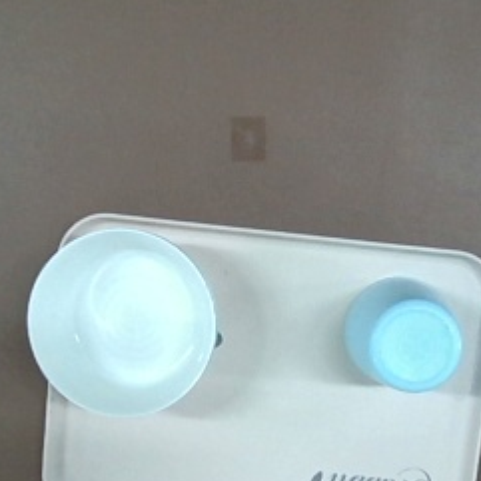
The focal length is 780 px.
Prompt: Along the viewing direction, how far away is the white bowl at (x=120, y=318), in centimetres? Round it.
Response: In camera coordinates, the white bowl at (x=120, y=318) has a depth of 52 centimetres.

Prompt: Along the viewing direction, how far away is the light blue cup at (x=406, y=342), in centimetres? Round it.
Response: In camera coordinates, the light blue cup at (x=406, y=342) has a depth of 45 centimetres.

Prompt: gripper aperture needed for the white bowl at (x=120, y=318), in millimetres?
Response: Width-wise, the white bowl at (x=120, y=318) comes in at 119 millimetres.

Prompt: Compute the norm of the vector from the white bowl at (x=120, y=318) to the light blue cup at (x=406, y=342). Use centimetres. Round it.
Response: The white bowl at (x=120, y=318) and the light blue cup at (x=406, y=342) are 20 centimetres apart.

